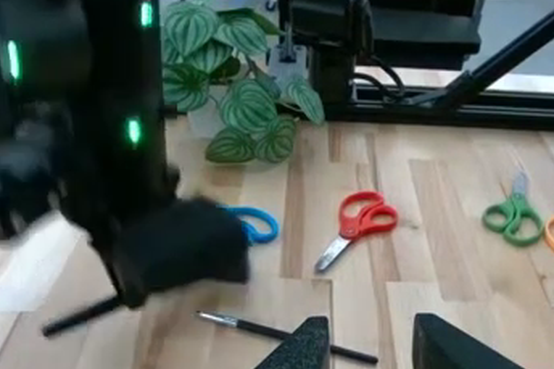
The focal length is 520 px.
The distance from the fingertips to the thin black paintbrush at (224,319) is 29.0 cm.
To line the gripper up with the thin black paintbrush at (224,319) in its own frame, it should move 8.4 cm to the left and 12.8 cm down.
